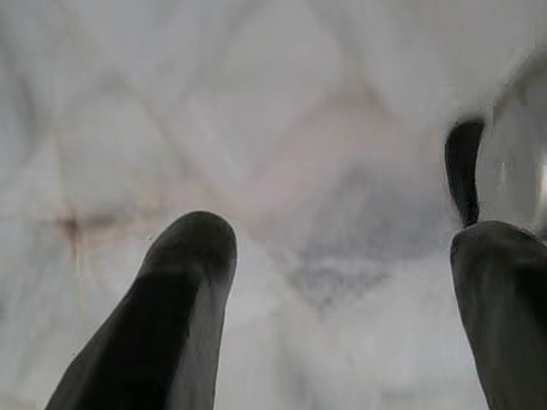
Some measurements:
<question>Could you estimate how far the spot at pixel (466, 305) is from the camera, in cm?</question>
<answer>9.4 cm</answer>
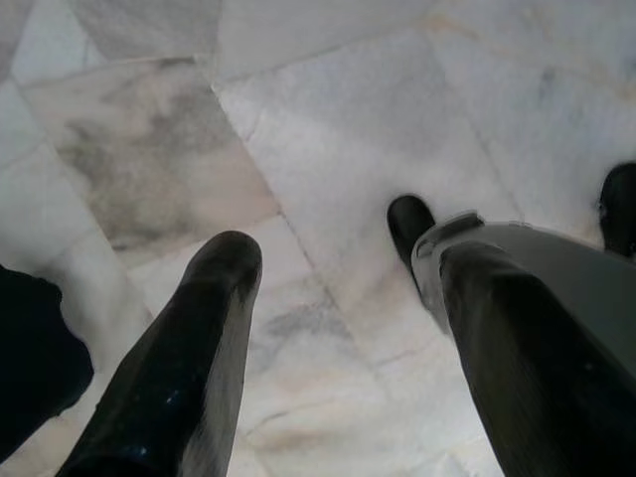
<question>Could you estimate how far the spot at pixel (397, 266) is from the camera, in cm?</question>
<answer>61.6 cm</answer>
